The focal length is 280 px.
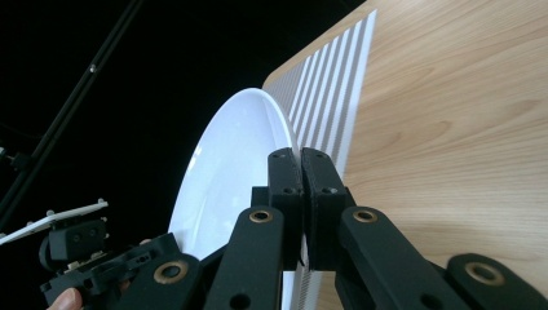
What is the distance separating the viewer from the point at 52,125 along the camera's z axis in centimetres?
90.7

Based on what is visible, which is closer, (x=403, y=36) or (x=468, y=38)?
(x=468, y=38)

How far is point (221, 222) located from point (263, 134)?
0.264 feet

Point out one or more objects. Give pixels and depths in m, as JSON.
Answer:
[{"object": "plate", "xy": [222, 181], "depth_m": 0.225}]

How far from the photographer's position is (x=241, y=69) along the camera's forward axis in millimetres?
1342

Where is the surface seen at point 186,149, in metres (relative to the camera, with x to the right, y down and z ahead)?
(-0.370, -0.023, 1.199)

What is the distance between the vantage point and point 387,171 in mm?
244

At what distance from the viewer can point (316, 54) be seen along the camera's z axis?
1.544 ft

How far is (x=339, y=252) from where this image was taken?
7.4 centimetres

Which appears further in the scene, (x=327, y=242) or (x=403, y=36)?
(x=403, y=36)

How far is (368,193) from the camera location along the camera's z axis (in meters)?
0.249

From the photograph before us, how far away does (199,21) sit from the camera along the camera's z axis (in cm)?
122.0

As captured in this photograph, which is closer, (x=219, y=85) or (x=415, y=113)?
(x=415, y=113)

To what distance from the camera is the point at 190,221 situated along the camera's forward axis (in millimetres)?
240

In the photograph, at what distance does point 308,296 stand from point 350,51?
30.8 centimetres

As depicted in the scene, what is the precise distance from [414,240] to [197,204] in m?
0.171

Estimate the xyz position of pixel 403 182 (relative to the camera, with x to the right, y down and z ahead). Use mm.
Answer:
(105, 23, 225)

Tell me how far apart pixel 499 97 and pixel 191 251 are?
0.846 feet
